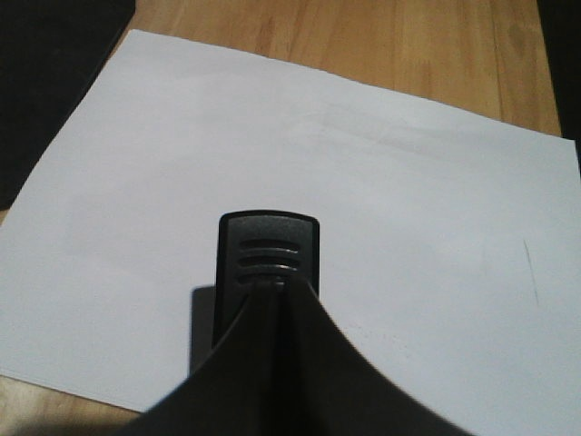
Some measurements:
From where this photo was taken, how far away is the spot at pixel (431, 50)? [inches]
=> 12.5 inches
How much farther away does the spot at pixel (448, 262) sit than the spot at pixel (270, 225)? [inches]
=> 3.9 inches
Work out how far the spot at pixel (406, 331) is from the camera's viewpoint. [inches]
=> 8.5 inches
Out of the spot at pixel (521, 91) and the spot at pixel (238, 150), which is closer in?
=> The spot at pixel (238, 150)
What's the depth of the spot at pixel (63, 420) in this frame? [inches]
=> 7.1 inches
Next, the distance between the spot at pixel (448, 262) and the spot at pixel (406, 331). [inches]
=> 1.8 inches
